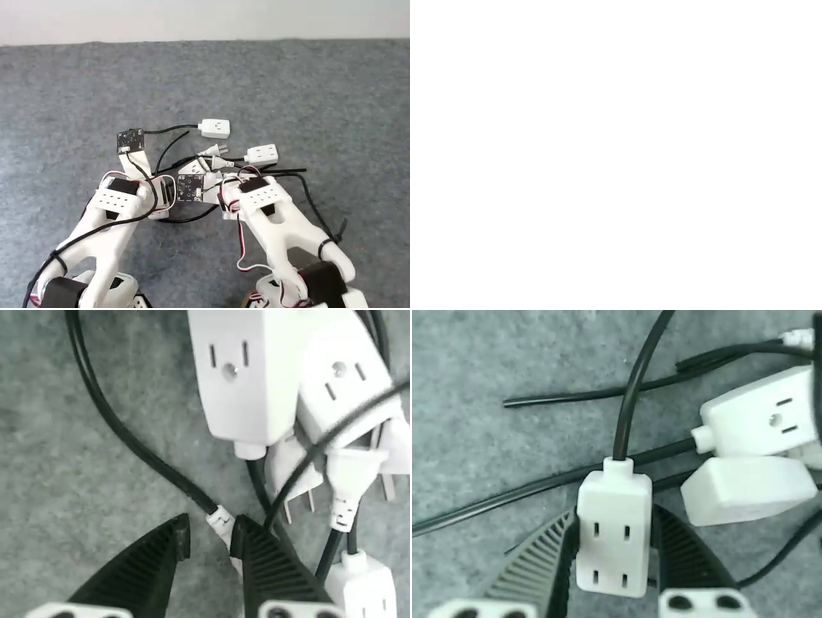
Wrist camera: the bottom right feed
(1) Determine the physical width of the white outlet block located at (614, 543). Give it in inches.
Solution: Roughly 1 inch.
